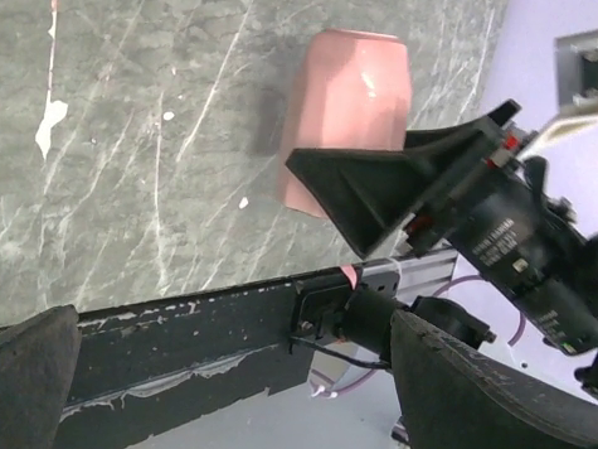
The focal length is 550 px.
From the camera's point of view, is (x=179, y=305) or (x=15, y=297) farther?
(x=179, y=305)

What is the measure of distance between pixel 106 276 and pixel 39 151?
0.320 ft

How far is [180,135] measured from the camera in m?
0.373

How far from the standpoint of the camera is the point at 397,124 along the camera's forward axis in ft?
1.152

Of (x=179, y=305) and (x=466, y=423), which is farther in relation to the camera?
(x=179, y=305)

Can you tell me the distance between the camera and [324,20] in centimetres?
45.8

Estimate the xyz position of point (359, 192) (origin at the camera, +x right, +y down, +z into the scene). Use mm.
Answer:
(35, -18, 324)

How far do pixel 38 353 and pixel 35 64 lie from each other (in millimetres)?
219

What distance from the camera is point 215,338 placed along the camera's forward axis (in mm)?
460

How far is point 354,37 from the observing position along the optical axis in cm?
33.7

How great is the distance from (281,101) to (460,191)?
188 mm

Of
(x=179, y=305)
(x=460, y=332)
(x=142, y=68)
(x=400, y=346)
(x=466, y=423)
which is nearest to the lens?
(x=466, y=423)

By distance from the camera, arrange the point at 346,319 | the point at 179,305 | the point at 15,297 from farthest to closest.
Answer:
1. the point at 346,319
2. the point at 179,305
3. the point at 15,297

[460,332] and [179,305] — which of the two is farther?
[460,332]

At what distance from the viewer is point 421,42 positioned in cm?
58.6

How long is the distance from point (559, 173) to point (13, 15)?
0.688 metres

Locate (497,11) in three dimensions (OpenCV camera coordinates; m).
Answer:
(0.245, -0.262, 0.711)

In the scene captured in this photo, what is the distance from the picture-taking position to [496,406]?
85mm

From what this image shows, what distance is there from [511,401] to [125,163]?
304 millimetres

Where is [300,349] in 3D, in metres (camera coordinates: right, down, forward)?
(0.001, 0.131, 0.565)

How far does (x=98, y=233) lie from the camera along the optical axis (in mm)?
343

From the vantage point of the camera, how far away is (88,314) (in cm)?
35.6

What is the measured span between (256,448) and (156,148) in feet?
1.166
